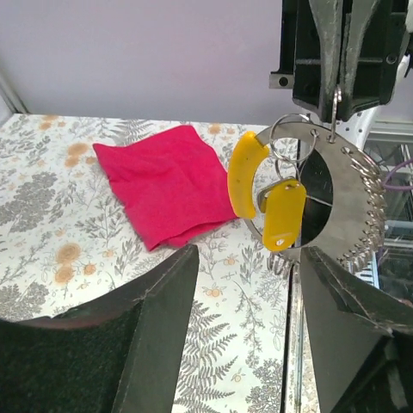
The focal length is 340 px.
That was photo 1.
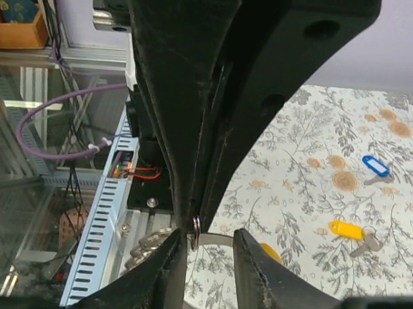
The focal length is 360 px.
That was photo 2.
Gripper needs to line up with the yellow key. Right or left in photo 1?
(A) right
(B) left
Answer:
(A) right
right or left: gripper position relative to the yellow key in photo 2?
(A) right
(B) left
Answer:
(B) left
